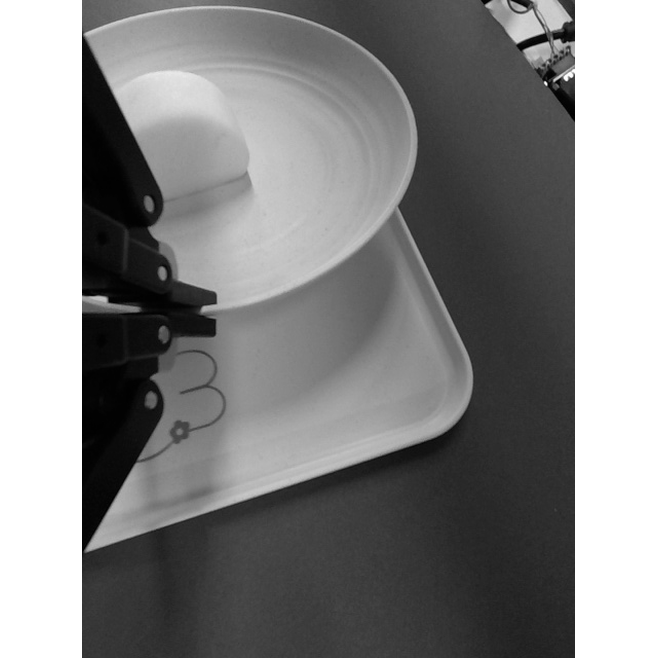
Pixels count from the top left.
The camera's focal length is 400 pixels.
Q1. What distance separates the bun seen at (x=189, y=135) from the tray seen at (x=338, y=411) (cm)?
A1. 14.7

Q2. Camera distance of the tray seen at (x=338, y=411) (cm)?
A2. 19.5

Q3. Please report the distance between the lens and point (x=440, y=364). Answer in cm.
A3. 20.7

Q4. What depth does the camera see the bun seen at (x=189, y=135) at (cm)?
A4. 18.1

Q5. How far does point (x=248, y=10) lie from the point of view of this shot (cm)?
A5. 21.1

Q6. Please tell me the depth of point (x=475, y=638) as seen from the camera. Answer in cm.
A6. 16.5

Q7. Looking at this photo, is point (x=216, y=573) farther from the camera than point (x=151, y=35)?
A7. No

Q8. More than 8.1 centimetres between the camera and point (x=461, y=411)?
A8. Yes

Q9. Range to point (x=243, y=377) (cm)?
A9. 20.0

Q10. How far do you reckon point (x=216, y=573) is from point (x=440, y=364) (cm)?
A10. 14.3

